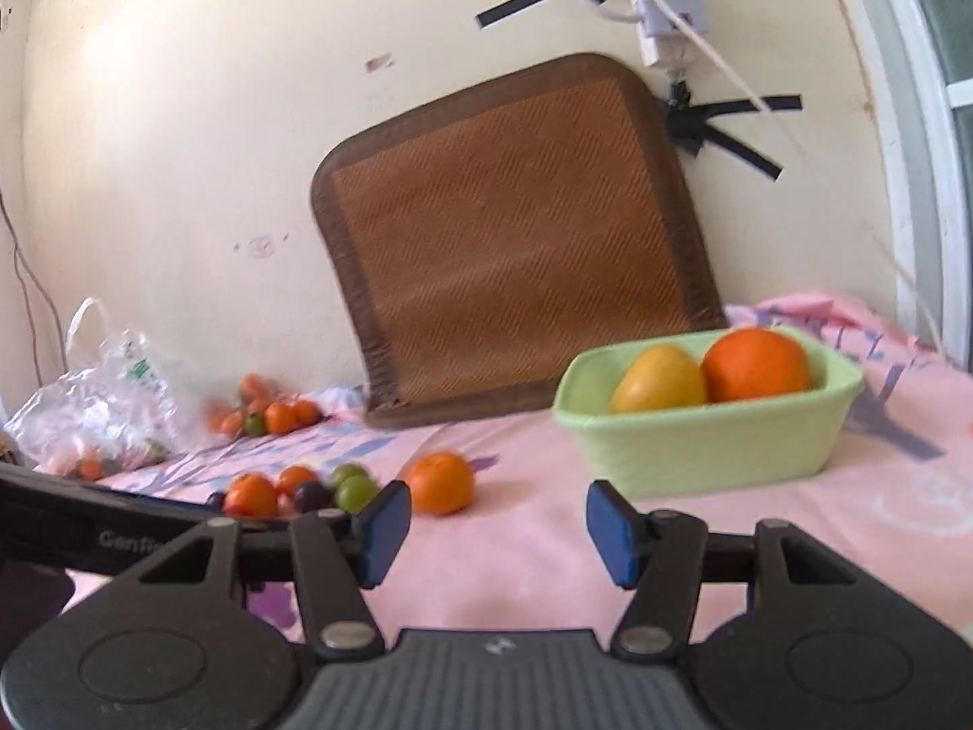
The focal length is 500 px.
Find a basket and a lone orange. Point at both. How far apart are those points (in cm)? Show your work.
Basket: at (710, 452), depth ≈ 23.0 cm
Lone orange: at (440, 482), depth ≈ 27.6 cm
Offset in the image plane ≈ 13.8 cm
Depth offset = 27.6 − 23.0 = 4.6 cm
Total distance = √(offset in the image plane² + depth offset²) = √(13.8² + 4.6²) = 14.5 cm
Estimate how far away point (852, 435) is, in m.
0.25
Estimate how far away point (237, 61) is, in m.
0.49
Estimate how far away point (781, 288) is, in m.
0.48
